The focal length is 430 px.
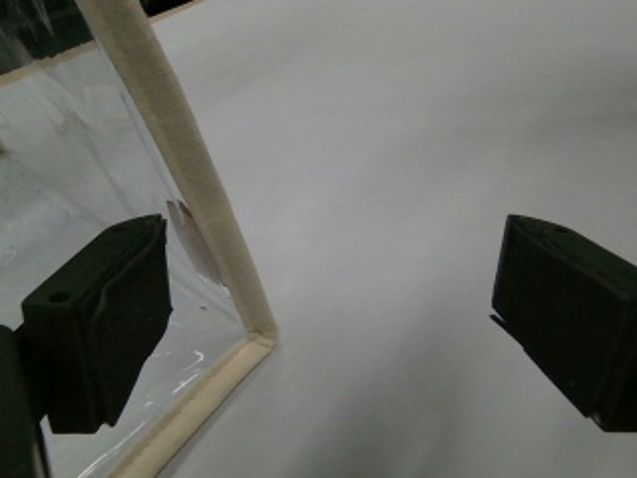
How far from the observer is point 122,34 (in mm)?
81

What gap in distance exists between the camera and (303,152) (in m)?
0.251

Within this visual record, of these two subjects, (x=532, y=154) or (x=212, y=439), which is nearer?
(x=212, y=439)

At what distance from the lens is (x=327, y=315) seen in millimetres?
167

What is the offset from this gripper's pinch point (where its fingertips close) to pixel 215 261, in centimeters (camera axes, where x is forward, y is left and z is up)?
(1.8, 3.7, -0.5)

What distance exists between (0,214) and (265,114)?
0.543 ft

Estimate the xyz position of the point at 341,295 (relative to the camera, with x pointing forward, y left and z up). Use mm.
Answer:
(173, -9, -23)

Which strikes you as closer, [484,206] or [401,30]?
[484,206]

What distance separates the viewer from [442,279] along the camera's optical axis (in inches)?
6.95

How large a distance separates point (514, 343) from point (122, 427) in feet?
0.448

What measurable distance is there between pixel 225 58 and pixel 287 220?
0.222 m

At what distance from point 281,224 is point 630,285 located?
6.00 inches

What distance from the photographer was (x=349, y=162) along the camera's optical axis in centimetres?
24.1

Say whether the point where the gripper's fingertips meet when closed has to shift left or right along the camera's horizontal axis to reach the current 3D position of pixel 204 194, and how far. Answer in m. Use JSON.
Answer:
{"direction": "left", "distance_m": 0.036}

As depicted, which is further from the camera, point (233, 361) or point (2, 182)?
point (2, 182)

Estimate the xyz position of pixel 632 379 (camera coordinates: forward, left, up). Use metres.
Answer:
(0.072, -0.051, -0.023)

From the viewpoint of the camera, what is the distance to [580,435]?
0.130 metres

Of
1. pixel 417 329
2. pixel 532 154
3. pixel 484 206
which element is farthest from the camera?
pixel 532 154

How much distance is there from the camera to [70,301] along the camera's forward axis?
0.064m

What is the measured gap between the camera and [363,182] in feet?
0.744

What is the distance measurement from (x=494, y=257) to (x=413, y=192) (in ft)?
0.178

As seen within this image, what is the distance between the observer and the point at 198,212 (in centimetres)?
11.5

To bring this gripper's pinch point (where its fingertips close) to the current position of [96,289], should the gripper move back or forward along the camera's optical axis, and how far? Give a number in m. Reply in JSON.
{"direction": "back", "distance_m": 0.042}

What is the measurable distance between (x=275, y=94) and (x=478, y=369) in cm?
23.4

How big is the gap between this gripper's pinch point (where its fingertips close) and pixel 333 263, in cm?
7.4

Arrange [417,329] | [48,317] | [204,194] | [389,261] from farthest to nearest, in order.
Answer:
[389,261], [417,329], [204,194], [48,317]

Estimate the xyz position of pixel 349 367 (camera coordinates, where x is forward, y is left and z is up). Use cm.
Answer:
(15.0, -1.1, -4.5)
